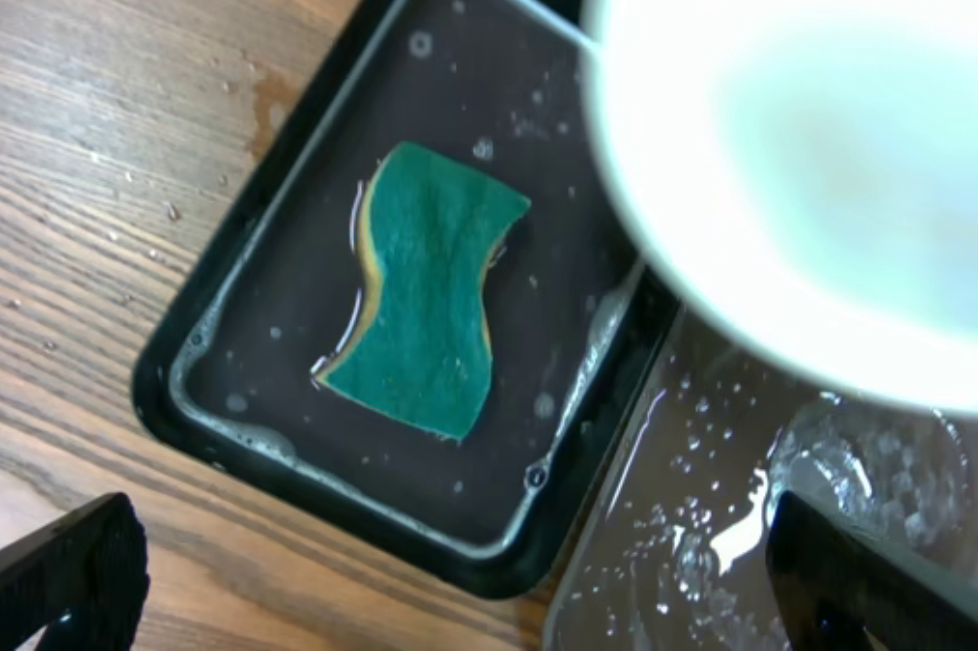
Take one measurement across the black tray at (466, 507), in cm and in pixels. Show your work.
Physical size ≈ 26.4 cm
Edge pixels: (317, 514), (572, 25)
Apparent size = √((572 − 317)² + (514 − 25)²) = 551 px
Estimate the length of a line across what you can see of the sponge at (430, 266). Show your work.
Physical size ≈ 11.3 cm
Edge pixels: (394, 418), (456, 162)
Apparent size = √((456 − 394)² + (418 − 162)²) = 263 px
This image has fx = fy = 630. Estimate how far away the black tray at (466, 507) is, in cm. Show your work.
Depth = focal length × physical size / apparent size = 630 × 26.4 / 551 = 30.2 cm
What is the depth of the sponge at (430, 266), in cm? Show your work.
Depth = focal length × physical size / apparent size = 630 × 11.3 / 263 = 27.1 cm
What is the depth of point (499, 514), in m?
0.29
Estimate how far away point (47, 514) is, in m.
0.26
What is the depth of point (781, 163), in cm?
18.6
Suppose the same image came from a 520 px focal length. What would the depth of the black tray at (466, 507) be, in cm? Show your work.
Depth = focal length × physical size / apparent size = 520 × 26.4 / 551 = 24.9 cm
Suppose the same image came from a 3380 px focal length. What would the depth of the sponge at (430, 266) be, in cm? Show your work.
Depth = focal length × physical size / apparent size = 3380 × 11.3 / 263 = 145.2 cm
